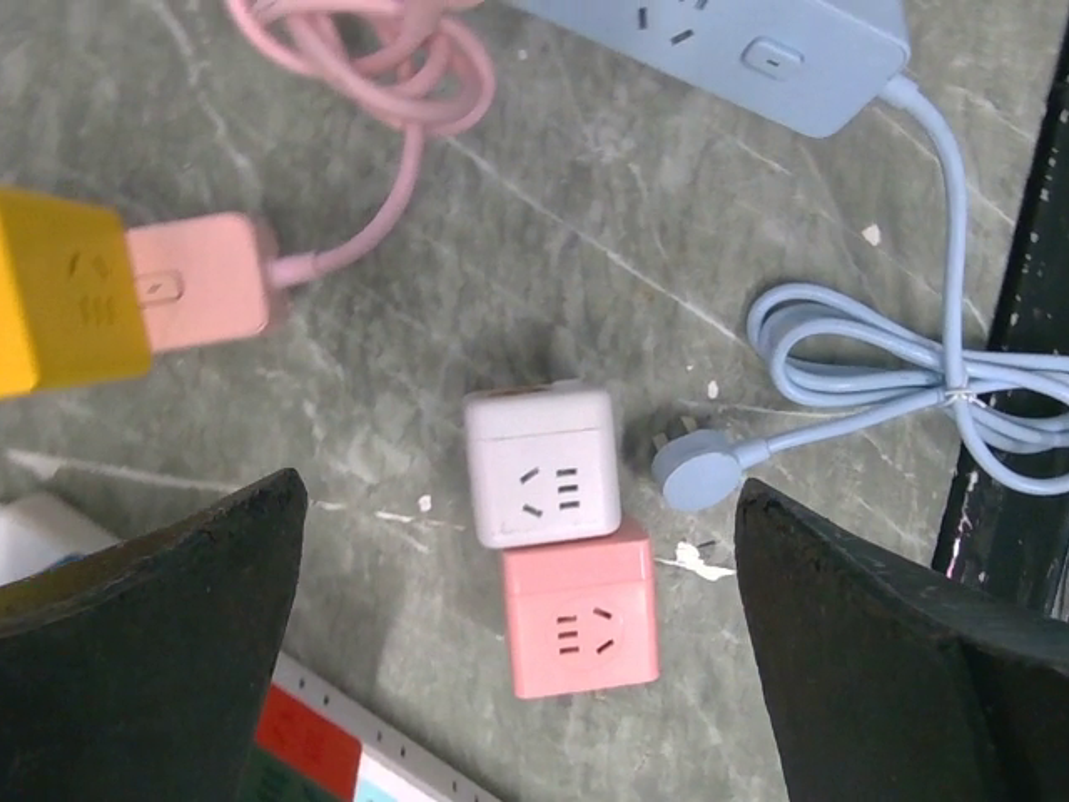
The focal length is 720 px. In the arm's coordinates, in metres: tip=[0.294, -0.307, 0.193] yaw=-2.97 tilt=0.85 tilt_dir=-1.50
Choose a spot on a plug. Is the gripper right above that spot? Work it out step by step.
Plug: at (543, 460)
Going straight down, the gripper lands at: (496, 437)
Gap right in the image ≈ 0.018 m
Gap up in the image ≈ -0.009 m
Image right, in the arm's axes = (cos(yaw), sin(yaw)) = (cos(-2.97), sin(-2.97)) = (-0.985, -0.171)
Image up, in the arm's axes = (-sin(yaw), cos(yaw)) = (0.171, -0.985)
Move = gap right × image right + gap up × image up = 0.018 × (-0.985, -0.171) + (-0.009) × (0.171, -0.985) = (-0.019, 0.006) m
Goal = tip + move = (0.294, -0.307) + (-0.019, 0.006) = (0.275, -0.301) m
Distance to move = √((-0.019)² + 0.006²) = 0.01992 m
Lined up (within 0.02 m)? 0.01992 < 0.02, so yes
